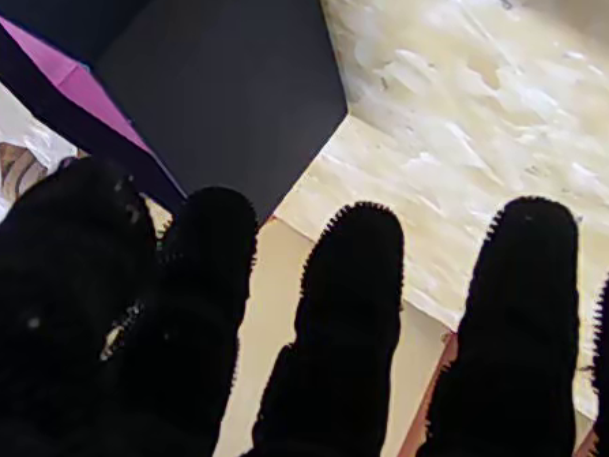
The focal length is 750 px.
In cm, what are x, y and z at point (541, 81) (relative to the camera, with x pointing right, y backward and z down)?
(6.2, -20.3, -3.9)

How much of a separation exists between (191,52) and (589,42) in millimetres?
98

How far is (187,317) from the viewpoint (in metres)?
0.119

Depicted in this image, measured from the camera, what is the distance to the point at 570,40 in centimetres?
18.2

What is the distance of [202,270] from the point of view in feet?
0.407

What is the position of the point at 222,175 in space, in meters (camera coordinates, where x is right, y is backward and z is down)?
(-0.027, -0.240, -0.018)

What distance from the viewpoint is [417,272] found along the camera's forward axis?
42.8 centimetres

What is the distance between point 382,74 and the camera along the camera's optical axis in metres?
0.256

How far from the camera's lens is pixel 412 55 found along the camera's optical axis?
233mm

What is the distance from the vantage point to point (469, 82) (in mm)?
225

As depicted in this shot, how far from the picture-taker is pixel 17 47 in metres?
0.301

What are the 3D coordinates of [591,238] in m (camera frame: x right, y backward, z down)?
(0.095, -0.260, 0.003)

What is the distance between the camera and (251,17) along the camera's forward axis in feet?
0.692
